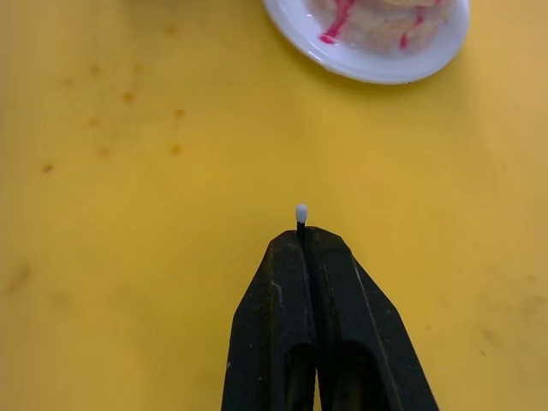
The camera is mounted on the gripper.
<question>Give the range difference of the spot at pixel (174, 30) relative to the match at (300, 215). Measure in meters.</question>
<answer>0.047 m.</answer>
<question>What is the depth value of the spot at pixel (151, 68)? Measure in meters.</question>
<answer>0.148 m.</answer>
<question>Report the point-to-point distance between the spot at pixel (147, 92) and the match at (300, 215). Measure in meters.</question>
<answer>0.091 m.</answer>
<question>depth check: the spot at pixel (115, 132) vs the spot at pixel (391, 314), which is farther</question>
<answer>The spot at pixel (115, 132).</answer>
<question>Depth of the spot at pixel (498, 332) from the viewer? Measure in meters.</question>
<answer>0.145 m.</answer>
<question>Measure the spot at pixel (391, 314) to the spot at pixel (174, 30), straight line. Measure in meters.</question>
<answer>0.154 m.</answer>
<question>What depth does the camera see the spot at pixel (396, 43) at? Measure in meters.</question>
<answer>0.161 m.</answer>
